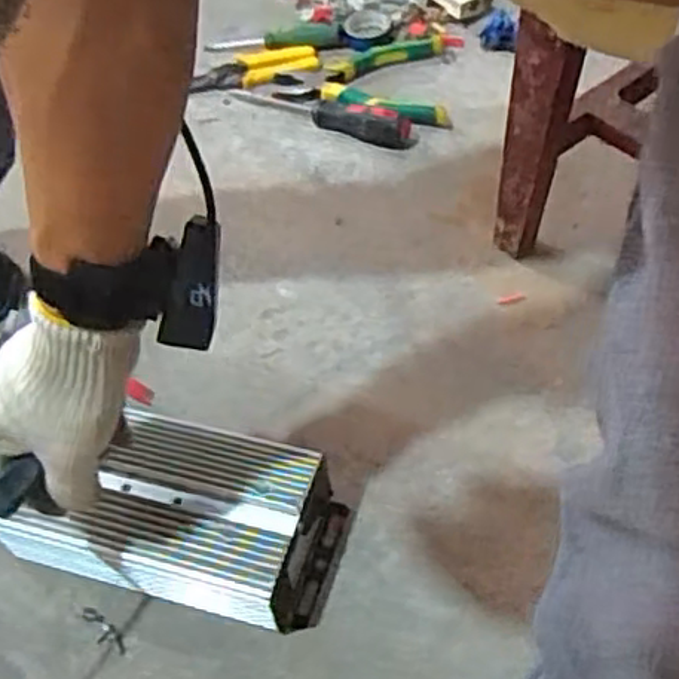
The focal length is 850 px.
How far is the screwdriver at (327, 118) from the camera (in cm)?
91.7
